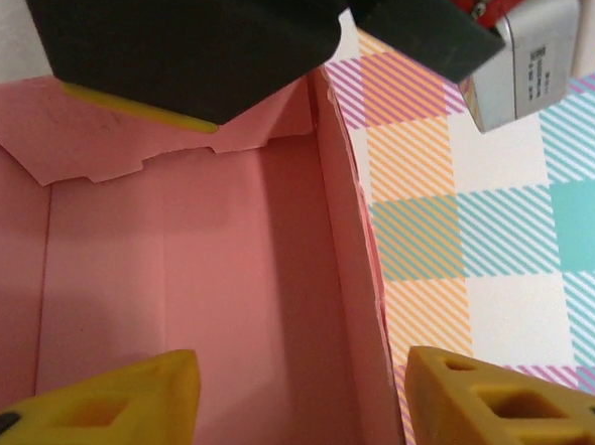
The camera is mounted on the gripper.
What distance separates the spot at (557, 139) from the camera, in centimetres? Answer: 38.7 centimetres
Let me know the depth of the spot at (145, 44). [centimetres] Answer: 6.9 centimetres
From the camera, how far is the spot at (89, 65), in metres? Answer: 0.072 metres
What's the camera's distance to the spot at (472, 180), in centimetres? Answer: 40.6 centimetres
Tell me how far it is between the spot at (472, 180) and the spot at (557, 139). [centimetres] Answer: 8.7 centimetres
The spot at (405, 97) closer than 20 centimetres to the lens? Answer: no
